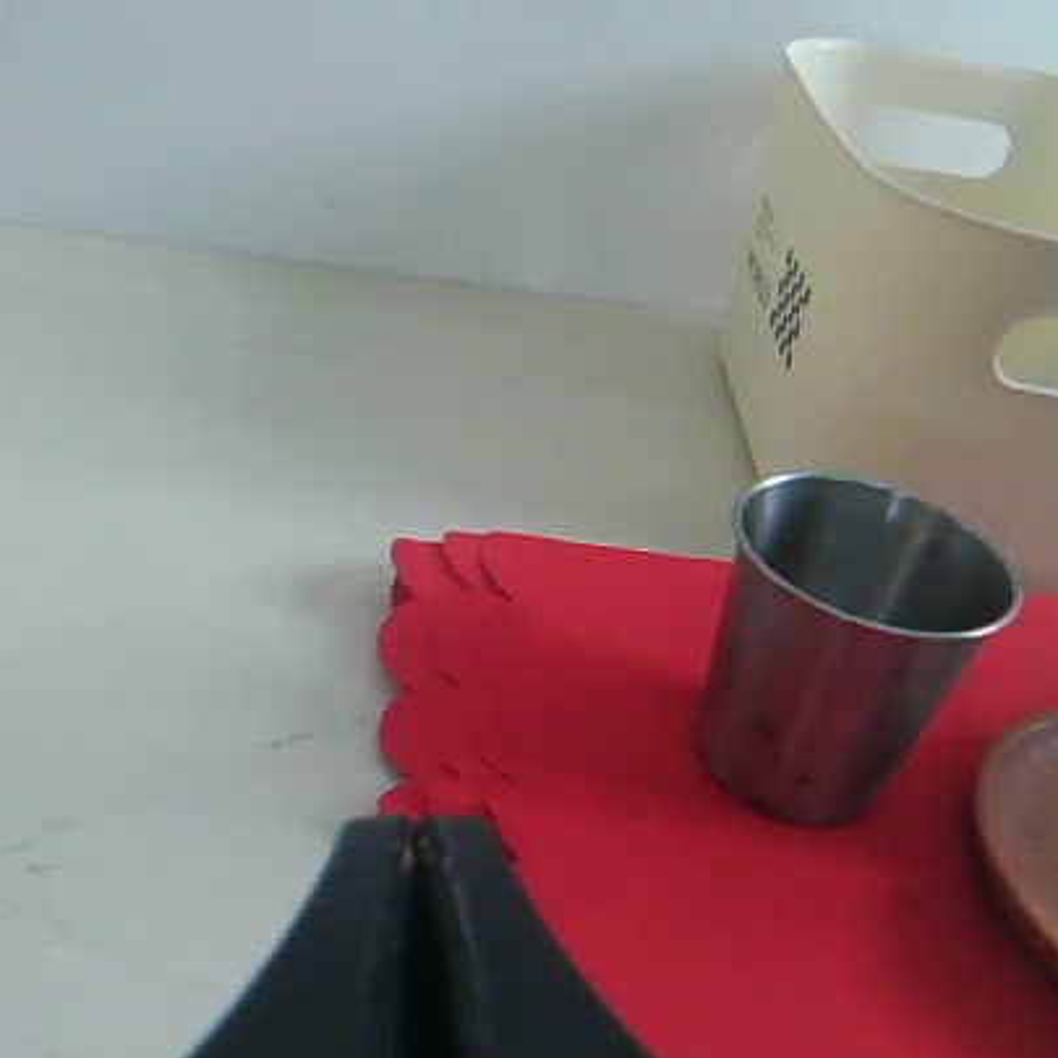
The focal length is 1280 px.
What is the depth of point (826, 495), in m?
0.36
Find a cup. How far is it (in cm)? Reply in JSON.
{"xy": [850, 625], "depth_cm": 30.7}
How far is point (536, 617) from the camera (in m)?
0.41
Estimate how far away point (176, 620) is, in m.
0.41
